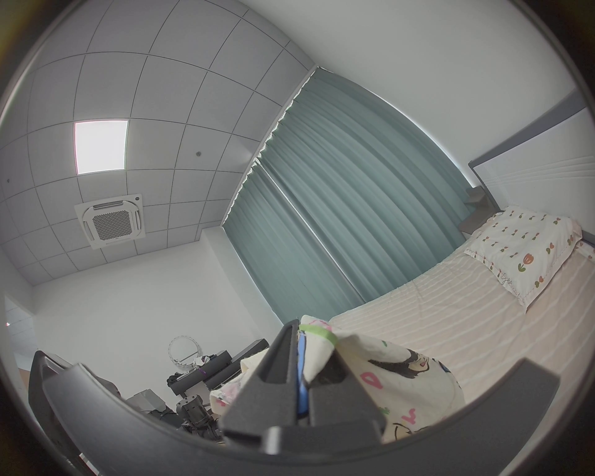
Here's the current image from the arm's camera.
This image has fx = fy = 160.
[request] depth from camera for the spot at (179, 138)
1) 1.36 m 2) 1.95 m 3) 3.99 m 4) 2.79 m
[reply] 1
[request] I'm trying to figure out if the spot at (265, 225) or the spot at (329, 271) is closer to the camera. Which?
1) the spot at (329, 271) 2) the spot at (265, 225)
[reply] 1
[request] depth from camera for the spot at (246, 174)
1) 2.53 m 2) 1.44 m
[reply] 1
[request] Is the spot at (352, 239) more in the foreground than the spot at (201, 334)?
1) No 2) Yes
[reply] 2
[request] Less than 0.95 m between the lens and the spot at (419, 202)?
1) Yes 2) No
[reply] 2
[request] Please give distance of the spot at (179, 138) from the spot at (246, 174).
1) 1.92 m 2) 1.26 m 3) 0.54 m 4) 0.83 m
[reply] 2
